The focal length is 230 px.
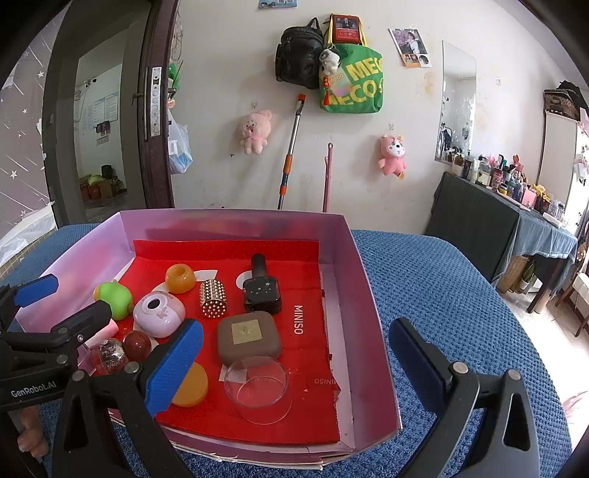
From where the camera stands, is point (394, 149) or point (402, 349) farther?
point (394, 149)

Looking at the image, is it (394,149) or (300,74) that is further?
(394,149)

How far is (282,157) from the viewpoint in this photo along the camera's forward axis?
115.0 cm

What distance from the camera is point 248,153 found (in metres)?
1.06

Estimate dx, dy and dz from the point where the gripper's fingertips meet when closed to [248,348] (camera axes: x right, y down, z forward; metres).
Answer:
(-0.034, 0.031, 0.021)

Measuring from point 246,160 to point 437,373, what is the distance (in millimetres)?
1281

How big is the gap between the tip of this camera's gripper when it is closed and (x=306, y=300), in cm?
9.1

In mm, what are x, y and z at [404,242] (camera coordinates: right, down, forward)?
(184, -22, 350)

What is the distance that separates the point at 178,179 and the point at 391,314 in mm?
1421

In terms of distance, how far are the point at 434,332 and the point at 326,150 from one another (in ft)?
3.73

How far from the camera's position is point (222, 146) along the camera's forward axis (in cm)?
112.0

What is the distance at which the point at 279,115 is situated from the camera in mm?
1029

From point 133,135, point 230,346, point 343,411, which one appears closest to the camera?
point 343,411

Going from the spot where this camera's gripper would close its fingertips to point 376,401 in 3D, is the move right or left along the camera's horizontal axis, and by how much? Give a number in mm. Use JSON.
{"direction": "right", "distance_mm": 41}

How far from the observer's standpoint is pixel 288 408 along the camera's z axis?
12.7 cm

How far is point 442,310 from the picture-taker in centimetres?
21.2

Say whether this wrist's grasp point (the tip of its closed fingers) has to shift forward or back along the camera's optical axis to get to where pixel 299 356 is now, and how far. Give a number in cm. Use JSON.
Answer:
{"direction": "forward", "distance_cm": 3.7}

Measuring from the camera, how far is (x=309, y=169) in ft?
3.88

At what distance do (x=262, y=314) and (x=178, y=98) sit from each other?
4.585ft

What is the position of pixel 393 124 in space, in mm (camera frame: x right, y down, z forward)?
(552, -737, 1026)

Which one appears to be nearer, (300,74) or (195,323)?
(195,323)

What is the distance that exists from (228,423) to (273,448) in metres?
0.04

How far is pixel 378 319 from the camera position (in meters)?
0.12

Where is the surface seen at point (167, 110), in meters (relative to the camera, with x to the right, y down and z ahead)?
(-0.395, -0.446, 0.508)

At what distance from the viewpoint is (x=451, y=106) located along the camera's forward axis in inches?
36.32

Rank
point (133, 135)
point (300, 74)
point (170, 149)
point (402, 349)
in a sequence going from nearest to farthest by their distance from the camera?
point (402, 349) < point (170, 149) < point (300, 74) < point (133, 135)

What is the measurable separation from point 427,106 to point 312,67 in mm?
723
